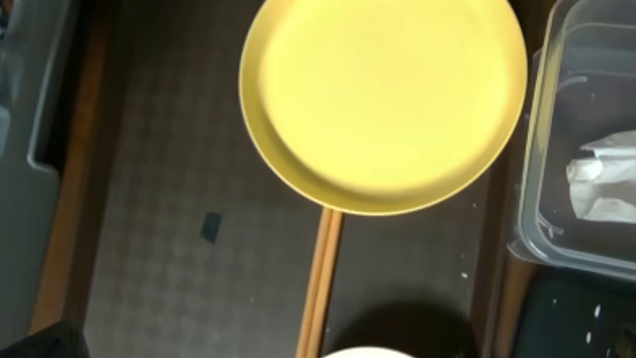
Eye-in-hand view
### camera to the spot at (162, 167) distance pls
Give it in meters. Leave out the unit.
0.39

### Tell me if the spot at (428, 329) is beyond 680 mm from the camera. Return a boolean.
False

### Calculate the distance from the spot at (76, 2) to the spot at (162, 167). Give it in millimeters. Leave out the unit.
142

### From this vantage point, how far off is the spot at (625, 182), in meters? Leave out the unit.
0.30

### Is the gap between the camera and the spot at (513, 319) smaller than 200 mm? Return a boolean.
False

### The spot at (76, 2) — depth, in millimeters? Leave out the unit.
400

